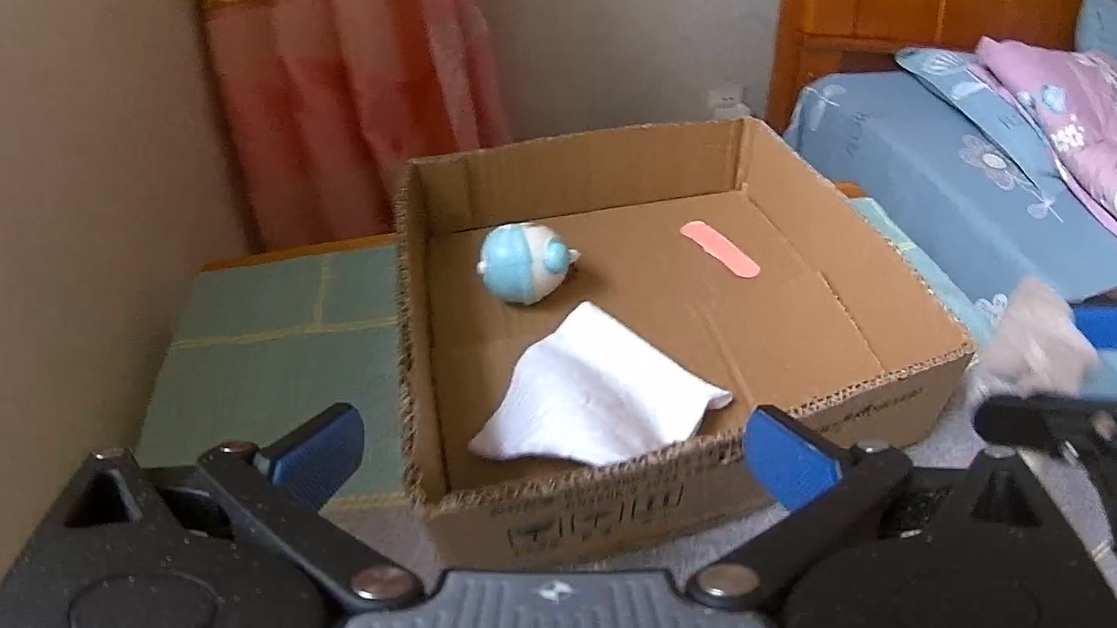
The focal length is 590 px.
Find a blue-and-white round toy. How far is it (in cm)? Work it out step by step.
Location: (524, 261)
Edges: (493, 293), (551, 229)
Size in pixels = sqrt((551 - 493)^2 + (293 - 229)^2) = 86 px
Actual size: about 4.8 cm
Distance = focal length * actual size / size in pixels = 590 * 4.8 / 86 = 32.9 cm
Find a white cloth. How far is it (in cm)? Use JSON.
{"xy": [594, 393], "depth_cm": 26.7}
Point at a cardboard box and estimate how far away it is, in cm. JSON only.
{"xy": [840, 336], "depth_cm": 31.1}
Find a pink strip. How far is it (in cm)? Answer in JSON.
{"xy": [695, 229], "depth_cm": 39.7}
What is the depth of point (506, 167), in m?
0.387
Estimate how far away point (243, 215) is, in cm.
62.3
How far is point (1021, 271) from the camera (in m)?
0.566
